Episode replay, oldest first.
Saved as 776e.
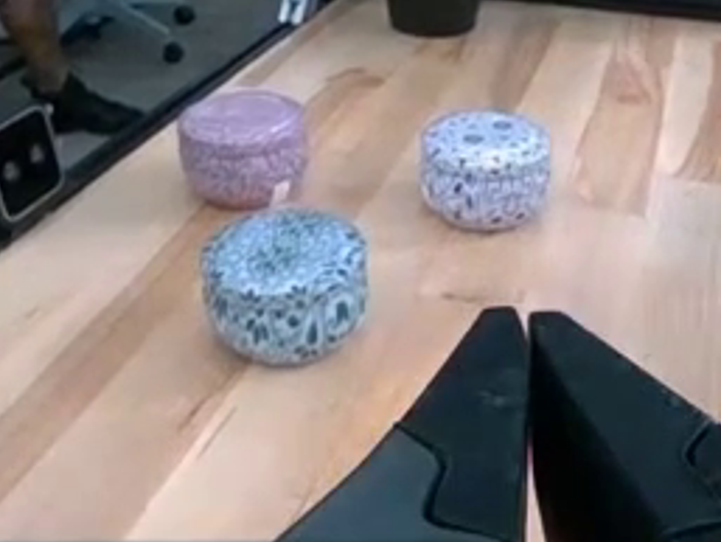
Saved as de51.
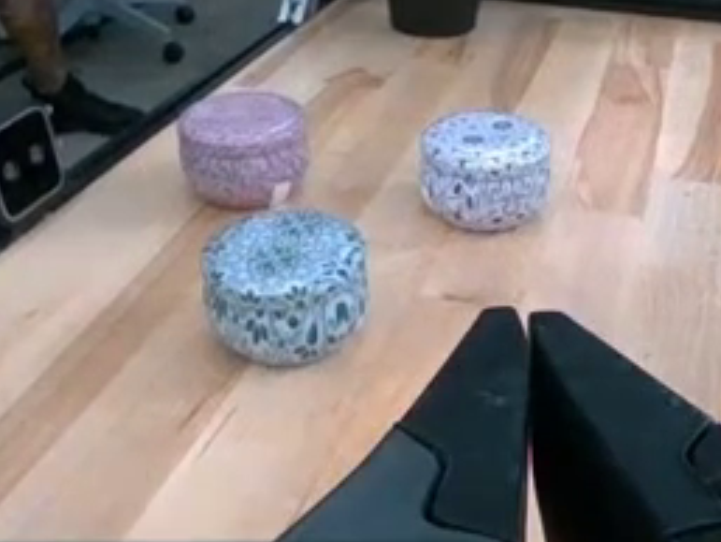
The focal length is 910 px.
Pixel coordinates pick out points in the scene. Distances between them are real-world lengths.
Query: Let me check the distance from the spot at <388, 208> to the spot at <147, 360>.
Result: Roughly 148 mm in a straight line.
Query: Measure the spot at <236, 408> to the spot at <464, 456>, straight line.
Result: About 275 mm apart.
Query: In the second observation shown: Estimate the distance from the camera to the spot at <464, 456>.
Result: Maybe 70 mm.
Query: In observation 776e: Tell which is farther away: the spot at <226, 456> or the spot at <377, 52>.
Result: The spot at <377, 52> is further.
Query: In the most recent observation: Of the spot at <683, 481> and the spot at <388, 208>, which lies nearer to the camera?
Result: The spot at <683, 481>.
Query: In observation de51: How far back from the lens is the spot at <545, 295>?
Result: Looks like 388 mm.
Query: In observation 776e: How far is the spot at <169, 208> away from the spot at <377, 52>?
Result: My estimate is 247 mm.
